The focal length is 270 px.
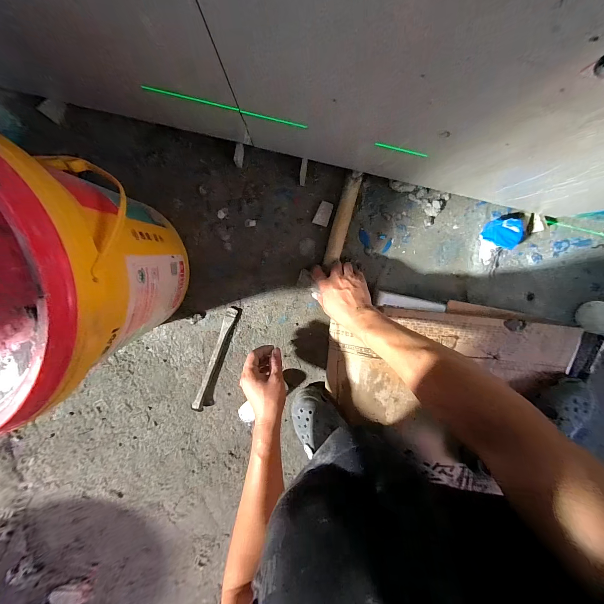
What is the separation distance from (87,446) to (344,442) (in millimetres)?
683

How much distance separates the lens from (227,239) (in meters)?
0.549

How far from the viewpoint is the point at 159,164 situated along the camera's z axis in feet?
1.725

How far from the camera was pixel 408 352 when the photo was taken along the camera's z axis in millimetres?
363

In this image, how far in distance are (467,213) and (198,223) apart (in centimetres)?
55.2

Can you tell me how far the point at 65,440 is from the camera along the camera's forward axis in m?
0.606

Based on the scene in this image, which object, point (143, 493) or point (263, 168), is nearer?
point (263, 168)

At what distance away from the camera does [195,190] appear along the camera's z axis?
0.534 m

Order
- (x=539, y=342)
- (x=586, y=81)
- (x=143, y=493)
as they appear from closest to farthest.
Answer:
(x=586, y=81) < (x=539, y=342) < (x=143, y=493)

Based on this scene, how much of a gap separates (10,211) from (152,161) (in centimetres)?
38.9

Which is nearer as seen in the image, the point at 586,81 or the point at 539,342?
the point at 586,81

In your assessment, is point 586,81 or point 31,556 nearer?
point 586,81

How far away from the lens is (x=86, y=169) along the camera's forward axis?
38.2 cm

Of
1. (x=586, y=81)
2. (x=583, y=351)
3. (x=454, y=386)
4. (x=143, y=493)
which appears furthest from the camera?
(x=143, y=493)

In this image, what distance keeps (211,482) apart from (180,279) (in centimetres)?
48.9

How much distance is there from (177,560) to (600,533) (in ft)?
2.790

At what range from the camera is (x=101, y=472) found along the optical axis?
2.042ft

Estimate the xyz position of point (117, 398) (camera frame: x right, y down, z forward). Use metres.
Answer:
(-0.416, 0.218, 0.599)

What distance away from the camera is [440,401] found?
0.325 metres

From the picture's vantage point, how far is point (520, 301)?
581 mm

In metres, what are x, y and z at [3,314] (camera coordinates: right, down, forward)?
(-0.265, 0.011, 0.235)

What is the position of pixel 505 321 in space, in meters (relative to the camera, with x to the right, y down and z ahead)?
(0.389, 0.037, 0.505)

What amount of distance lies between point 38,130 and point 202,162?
30.8cm
